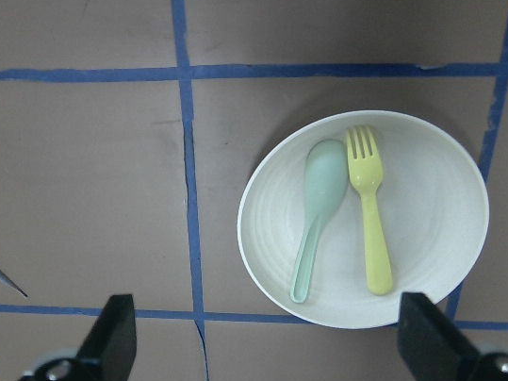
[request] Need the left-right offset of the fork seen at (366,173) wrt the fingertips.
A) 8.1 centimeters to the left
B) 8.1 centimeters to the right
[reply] B
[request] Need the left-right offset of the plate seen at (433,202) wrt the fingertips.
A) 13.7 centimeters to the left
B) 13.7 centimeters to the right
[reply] B
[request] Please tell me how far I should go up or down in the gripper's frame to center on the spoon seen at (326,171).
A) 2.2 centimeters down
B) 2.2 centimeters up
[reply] B
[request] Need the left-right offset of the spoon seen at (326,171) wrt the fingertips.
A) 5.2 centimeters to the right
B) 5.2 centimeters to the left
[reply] A
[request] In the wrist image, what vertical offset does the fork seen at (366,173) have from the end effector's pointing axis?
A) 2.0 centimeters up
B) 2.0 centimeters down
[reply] A
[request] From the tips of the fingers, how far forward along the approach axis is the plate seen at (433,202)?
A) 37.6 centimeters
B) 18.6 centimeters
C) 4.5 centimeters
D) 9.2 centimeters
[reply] B
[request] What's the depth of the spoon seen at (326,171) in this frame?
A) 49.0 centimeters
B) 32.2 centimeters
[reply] B
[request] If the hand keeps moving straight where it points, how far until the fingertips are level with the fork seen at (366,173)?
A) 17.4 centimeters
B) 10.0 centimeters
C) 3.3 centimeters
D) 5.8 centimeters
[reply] A
